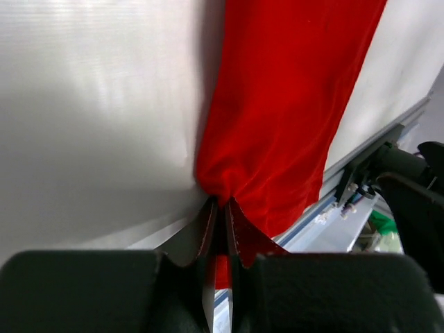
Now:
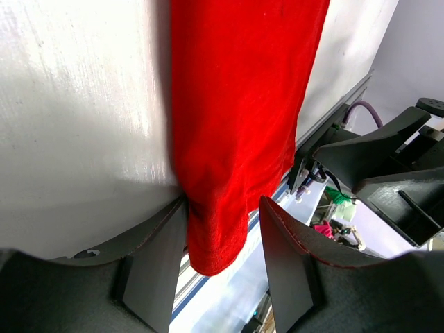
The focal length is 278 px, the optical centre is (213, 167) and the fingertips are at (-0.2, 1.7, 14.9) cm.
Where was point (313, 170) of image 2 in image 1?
[362, 186]
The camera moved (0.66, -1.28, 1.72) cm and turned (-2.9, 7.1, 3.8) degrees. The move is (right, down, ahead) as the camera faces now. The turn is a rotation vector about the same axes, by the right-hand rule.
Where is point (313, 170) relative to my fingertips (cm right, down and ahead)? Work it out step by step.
Match in image 1: (362, 186)
Lens distortion: small
Corrected for the turn = (362, 186) rotated by (2.9, -7.1, -3.8) degrees = (320, 163)
Disparity in x = 320 − 313 = 7 px, too small to triangulate
Estimated depth ≈ 35.7 cm
Right of the camera ≈ 13.1 cm
Down from the camera ≈ 0.4 cm
From the fingertips = (right, down, depth) − fingertips = (13.1, 0.4, 35.7) − (-0.2, 1.7, 14.9) = (13.3, -1.3, 20.8) cm
Between the fingers? no
